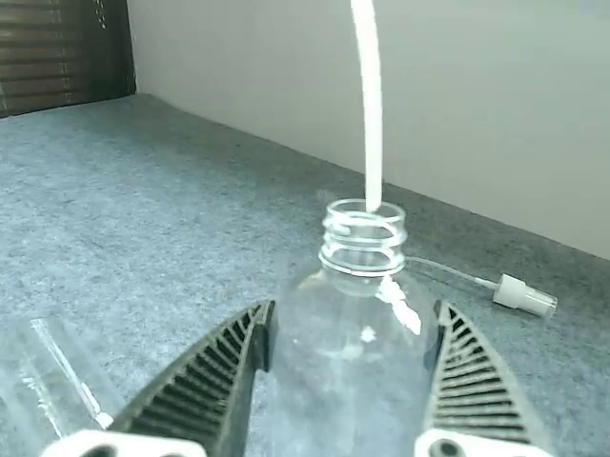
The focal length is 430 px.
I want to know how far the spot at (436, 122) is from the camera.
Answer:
455 millimeters
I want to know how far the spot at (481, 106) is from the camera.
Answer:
422 millimeters
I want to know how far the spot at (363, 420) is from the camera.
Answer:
105 millimeters
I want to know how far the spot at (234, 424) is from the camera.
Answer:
88 millimeters
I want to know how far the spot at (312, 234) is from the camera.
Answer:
397 millimeters
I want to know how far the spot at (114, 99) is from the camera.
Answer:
687 millimeters
